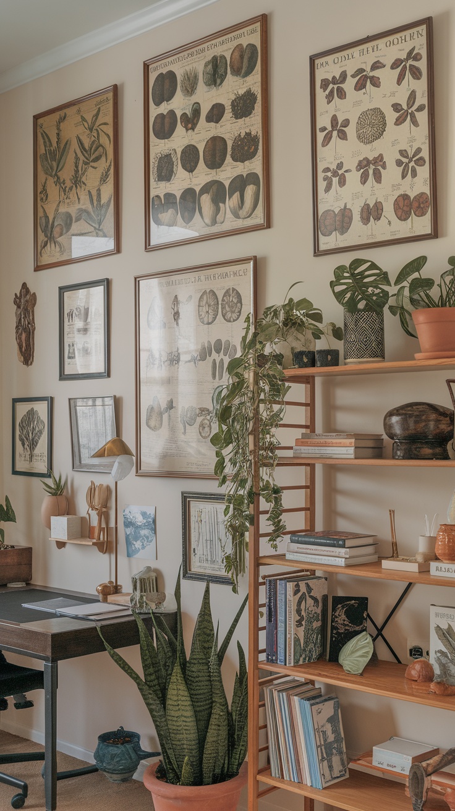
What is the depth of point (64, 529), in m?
3.57
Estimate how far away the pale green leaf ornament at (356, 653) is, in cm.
240.8
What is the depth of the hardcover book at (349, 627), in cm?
254.3
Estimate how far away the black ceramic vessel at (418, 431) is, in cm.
227.1
